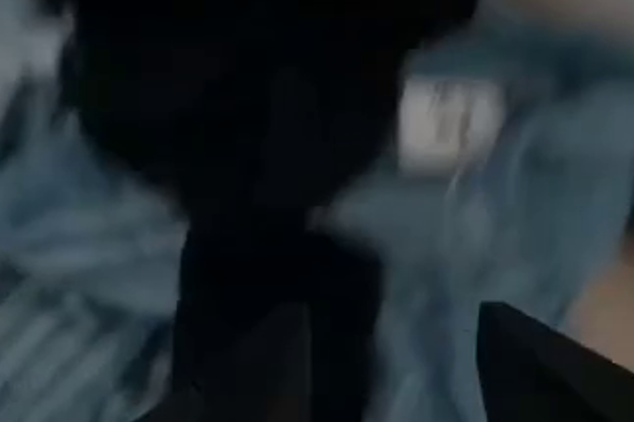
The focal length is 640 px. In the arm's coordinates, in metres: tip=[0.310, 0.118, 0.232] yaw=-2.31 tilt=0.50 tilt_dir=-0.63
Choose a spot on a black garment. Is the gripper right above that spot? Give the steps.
Black garment: at (252, 48)
Where the gripper would land: (384, 314)
Offset right in the picture: about -0.050 m
Offset up in the picture: about 0.101 m
Picture right, in the arm's axes = (cos(yaw), sin(yaw)) = (cos(-2.31), sin(-2.31)) = (-0.674, -0.739)
Picture up, in the arm's axes = (-sin(yaw), cos(yaw)) = (0.739, -0.674)
Move = offset right * picture right + offset up * picture up = -0.050 * (-0.674, -0.739) + 0.101 * (0.739, -0.674) = (0.108, -0.031) m
Target = tip + move = (0.310, 0.118) + (0.108, -0.031) = (0.418, 0.087) m
Length of the move = sqrt(0.108^2 + (-0.031)^2) = 0.112 m
Lined up (within 0.02 m)? 0.112 >= 0.02, so no
